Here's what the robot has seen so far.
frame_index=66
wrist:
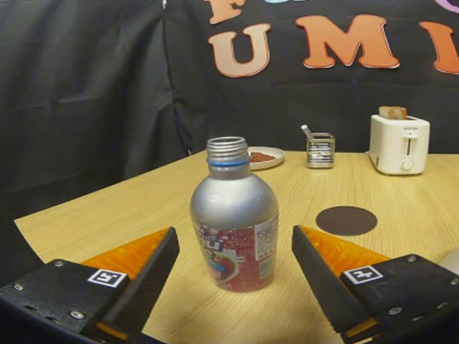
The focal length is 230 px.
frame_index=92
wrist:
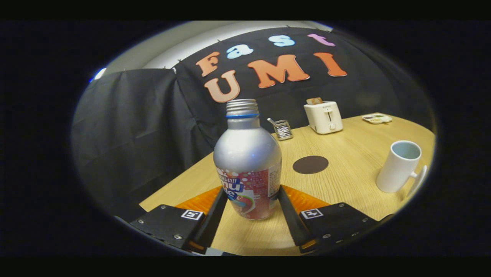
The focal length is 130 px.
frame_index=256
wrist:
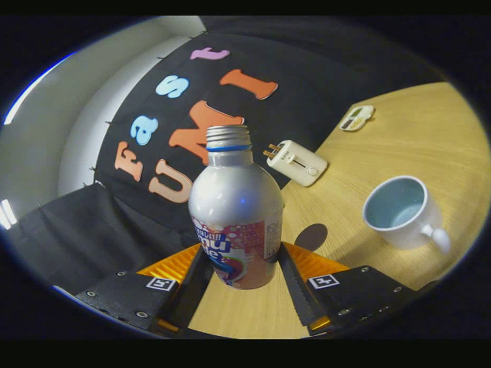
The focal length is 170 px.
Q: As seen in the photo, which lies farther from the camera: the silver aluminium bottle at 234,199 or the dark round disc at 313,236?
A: The dark round disc, by depth.
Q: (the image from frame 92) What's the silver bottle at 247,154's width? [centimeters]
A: Close to 6.2 centimeters.
